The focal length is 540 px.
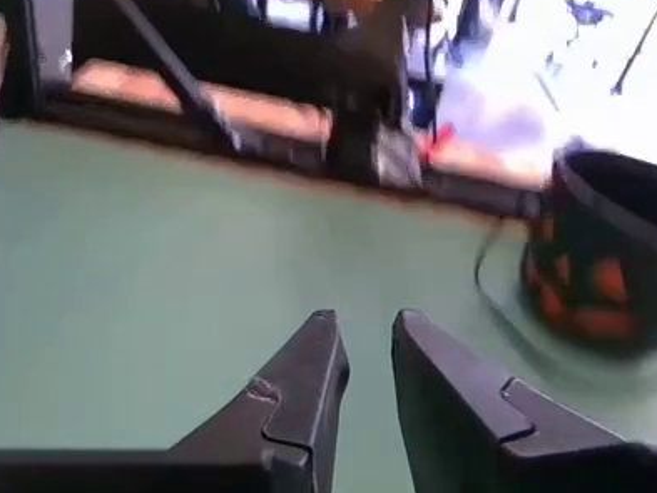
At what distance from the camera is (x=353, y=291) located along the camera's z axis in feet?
1.743

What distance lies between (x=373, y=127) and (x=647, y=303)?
0.322 metres

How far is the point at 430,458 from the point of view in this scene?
0.083 metres

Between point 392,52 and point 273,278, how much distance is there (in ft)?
0.857

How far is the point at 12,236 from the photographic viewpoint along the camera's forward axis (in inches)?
19.32

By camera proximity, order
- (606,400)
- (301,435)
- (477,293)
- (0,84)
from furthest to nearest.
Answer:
(0,84), (477,293), (606,400), (301,435)

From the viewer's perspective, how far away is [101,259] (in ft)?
1.610

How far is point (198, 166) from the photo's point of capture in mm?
676

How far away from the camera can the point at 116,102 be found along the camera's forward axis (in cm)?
77.3

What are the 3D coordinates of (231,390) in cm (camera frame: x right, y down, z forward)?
(-7.3, 10.8, 41.1)

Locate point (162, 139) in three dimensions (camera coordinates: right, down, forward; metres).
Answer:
(-0.217, -0.140, 0.715)

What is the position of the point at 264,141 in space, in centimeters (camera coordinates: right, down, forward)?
(-8.7, -14.3, 74.6)

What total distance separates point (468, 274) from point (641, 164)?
0.760 ft

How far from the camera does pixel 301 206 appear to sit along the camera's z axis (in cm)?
65.4

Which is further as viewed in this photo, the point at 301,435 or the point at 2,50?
the point at 2,50

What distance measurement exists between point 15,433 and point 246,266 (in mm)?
243

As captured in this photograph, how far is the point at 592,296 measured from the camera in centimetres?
49.1

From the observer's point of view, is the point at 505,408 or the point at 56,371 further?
the point at 56,371

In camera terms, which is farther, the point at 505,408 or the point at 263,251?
the point at 263,251

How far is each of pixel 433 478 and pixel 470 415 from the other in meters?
0.020

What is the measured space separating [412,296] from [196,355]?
0.223m

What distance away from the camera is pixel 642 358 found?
0.548 metres

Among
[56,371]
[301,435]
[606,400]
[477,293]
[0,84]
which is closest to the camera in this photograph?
[301,435]
